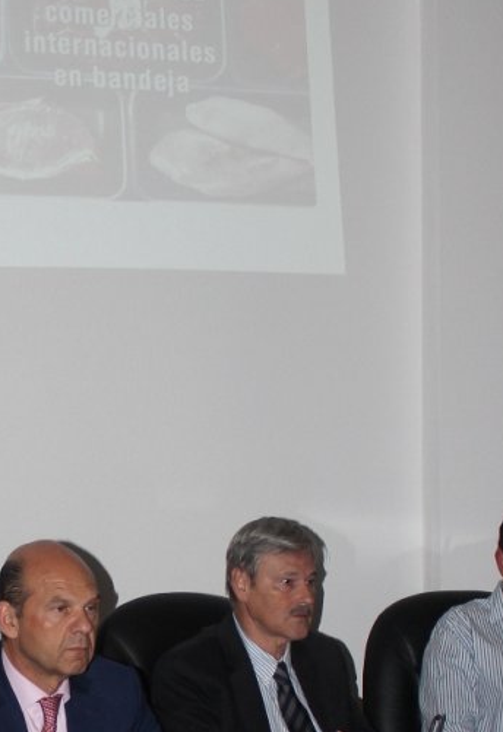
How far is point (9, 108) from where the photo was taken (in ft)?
14.2

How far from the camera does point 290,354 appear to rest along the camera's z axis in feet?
15.6

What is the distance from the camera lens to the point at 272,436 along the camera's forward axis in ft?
15.5

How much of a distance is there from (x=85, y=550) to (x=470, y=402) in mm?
1268

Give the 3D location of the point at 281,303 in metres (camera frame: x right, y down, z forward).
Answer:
(0.08, -0.17, 4.74)

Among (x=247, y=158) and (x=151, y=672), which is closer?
(x=151, y=672)

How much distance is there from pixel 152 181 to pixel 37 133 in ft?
1.15

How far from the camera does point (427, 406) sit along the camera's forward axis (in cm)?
498

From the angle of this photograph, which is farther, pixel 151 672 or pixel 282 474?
pixel 282 474

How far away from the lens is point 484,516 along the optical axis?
493 cm

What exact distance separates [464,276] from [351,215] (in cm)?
38

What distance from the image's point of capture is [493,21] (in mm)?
5072

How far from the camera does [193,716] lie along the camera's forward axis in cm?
341

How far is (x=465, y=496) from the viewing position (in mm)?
4917

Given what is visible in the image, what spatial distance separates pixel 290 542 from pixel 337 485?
1315 mm

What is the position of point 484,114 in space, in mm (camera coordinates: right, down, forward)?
(675, -726, 5031)

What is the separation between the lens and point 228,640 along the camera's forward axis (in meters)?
3.52

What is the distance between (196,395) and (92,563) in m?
0.56

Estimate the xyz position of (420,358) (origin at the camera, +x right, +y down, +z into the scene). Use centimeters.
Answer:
(50, -2, 501)

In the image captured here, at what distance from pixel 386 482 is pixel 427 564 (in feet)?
0.89

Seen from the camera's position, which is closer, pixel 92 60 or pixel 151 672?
pixel 151 672
